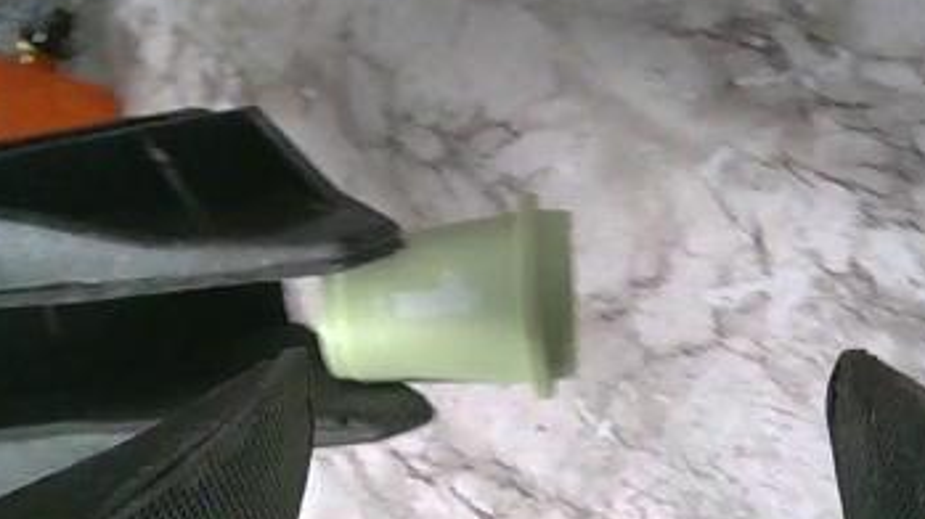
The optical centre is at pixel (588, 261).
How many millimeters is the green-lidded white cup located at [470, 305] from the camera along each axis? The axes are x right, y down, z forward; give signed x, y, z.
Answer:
(-19, 7, 167)
